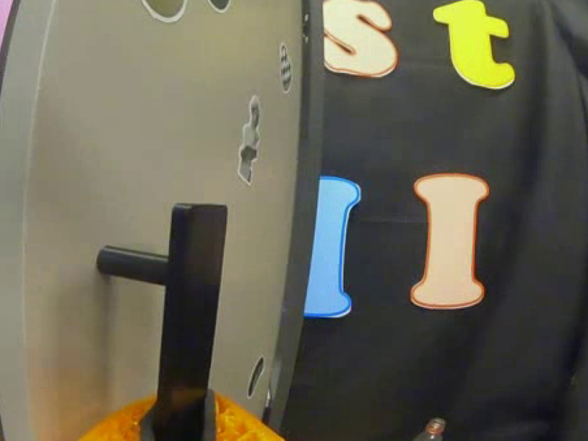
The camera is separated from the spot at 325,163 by 921 millimeters.
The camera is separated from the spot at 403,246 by 919 millimeters.
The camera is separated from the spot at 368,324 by 915 millimeters.
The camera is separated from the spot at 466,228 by 918 millimeters.
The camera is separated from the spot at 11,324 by 92 millimeters.
